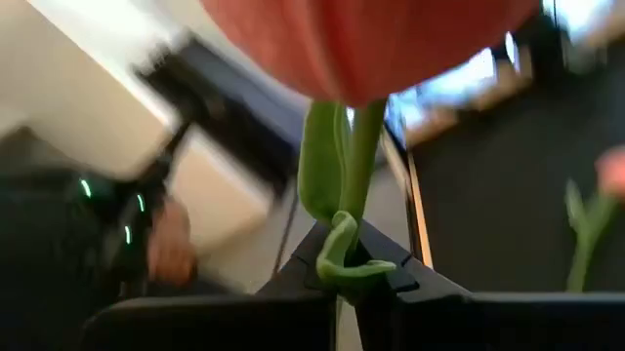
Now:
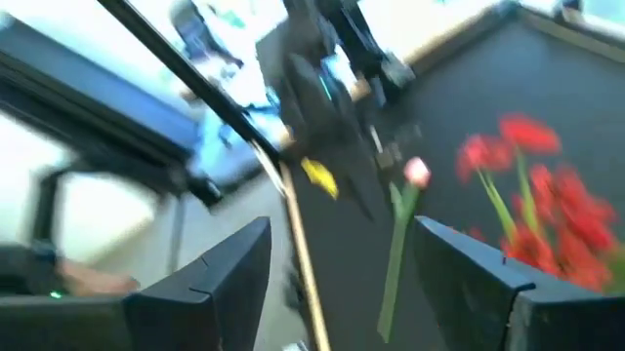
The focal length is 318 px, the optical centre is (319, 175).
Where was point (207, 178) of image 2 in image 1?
hidden
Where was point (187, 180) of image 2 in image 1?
hidden
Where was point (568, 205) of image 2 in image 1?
out of view
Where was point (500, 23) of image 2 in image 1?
out of view
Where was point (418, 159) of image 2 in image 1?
[617, 161]
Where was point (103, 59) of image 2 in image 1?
[250, 70]
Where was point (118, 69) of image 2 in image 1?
[260, 79]
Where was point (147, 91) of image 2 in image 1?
[281, 99]
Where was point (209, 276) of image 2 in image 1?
on the gripper
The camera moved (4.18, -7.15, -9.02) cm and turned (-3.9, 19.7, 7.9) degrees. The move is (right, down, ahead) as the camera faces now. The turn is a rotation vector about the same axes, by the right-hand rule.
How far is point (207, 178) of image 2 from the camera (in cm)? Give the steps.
In image 1: hidden, so can't triangulate
Estimated depth: about 95.2 cm
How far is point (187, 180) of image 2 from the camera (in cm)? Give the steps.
In image 1: hidden, so can't triangulate
Estimated depth: about 89.4 cm
